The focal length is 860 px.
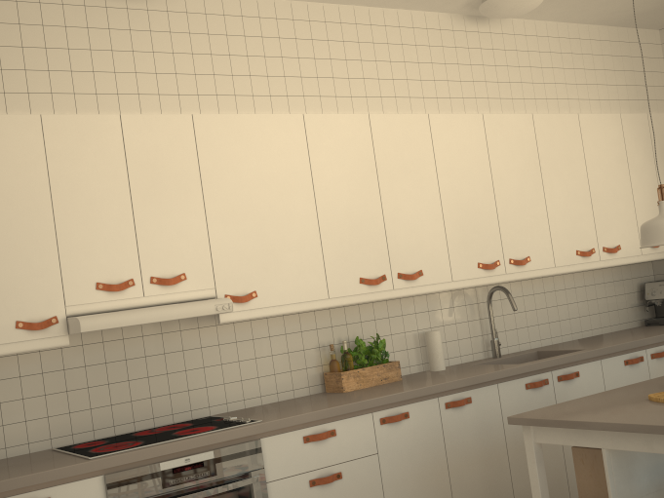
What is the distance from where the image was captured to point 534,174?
5.11m

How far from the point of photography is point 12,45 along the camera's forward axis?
350 centimetres

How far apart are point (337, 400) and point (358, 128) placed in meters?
1.38

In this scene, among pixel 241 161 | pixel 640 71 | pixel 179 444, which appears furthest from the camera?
pixel 640 71

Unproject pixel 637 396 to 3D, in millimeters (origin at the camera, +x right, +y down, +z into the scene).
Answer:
(1206, 583, 3457)

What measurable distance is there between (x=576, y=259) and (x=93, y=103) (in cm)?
300

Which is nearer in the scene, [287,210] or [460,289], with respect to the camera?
[287,210]

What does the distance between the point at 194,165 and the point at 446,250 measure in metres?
1.50

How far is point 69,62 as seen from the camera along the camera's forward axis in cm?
363

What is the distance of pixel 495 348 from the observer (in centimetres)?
509

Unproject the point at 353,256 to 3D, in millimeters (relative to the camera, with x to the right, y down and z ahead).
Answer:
(106, 39, 4311)

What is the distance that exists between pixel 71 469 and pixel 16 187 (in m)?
1.14

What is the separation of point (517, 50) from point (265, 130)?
1.85m

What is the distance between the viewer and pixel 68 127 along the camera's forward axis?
358cm

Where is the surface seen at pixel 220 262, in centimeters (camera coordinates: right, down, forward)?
(-50, 6, 390)

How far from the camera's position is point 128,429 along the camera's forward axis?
390 cm

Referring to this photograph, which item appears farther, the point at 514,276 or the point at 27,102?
the point at 514,276

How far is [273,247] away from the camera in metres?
4.06

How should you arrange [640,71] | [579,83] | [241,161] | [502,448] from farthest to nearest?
1. [640,71]
2. [579,83]
3. [502,448]
4. [241,161]

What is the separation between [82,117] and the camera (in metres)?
3.62

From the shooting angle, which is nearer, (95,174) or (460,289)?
(95,174)

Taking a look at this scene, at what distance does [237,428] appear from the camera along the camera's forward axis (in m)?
3.56

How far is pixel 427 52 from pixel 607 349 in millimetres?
1933
